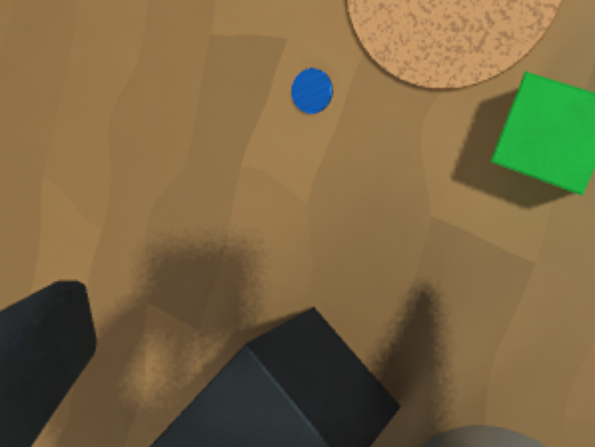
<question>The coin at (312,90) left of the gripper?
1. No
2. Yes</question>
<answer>2. Yes</answer>
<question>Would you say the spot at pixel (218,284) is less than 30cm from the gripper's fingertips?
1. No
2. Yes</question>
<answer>2. Yes</answer>
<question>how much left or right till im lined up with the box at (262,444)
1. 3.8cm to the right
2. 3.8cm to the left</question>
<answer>2. 3.8cm to the left</answer>
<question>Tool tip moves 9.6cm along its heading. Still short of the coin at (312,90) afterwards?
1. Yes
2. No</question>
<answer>1. Yes</answer>
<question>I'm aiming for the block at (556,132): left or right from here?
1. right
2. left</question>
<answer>1. right</answer>
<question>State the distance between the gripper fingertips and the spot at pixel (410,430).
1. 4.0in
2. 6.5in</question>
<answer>2. 6.5in</answer>
